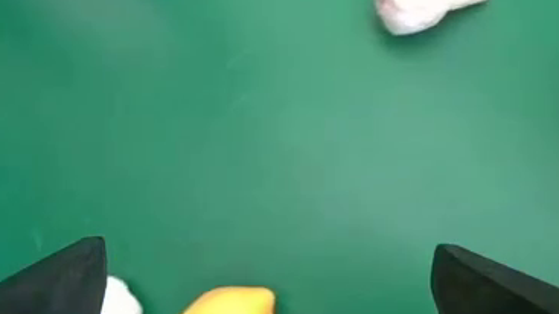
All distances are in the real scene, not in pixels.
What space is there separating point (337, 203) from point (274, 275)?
0.056 meters

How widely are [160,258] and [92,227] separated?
56 millimetres

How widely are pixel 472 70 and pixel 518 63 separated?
24 millimetres

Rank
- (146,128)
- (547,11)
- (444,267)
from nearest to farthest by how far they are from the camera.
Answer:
(444,267) → (547,11) → (146,128)

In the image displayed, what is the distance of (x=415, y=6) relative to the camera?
0.275m

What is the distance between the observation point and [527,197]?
0.277 metres

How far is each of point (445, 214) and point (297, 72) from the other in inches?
4.80

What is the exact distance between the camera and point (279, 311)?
0.946 ft

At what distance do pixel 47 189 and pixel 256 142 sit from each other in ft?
0.510

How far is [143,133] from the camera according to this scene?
331mm

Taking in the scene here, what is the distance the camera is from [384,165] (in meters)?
0.295

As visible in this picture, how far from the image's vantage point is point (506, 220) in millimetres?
276

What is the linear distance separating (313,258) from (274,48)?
0.136m

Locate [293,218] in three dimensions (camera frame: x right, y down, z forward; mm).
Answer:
(8, 37, 299)

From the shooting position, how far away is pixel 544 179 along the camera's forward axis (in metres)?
0.277

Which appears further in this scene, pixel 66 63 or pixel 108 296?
pixel 66 63

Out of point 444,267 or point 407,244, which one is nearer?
point 444,267

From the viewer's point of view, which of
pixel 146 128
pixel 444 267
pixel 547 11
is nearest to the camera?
pixel 444 267

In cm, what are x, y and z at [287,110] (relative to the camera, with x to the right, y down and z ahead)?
(0.4, -2.9, 31.4)

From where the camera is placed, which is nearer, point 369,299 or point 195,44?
point 369,299

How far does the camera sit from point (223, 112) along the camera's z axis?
322 mm

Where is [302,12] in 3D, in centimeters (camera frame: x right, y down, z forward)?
(1.4, -9.3, 32.6)

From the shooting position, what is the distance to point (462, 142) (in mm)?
289
